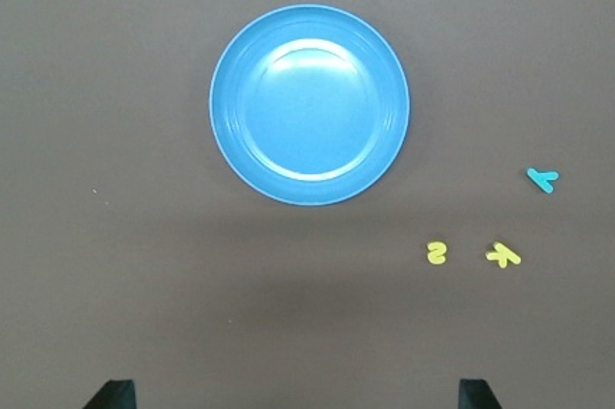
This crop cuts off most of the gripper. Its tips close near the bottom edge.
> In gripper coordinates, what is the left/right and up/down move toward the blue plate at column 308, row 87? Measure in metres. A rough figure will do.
left 0.02 metres and up 0.13 metres
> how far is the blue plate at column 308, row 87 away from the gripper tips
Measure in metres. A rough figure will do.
0.42 metres
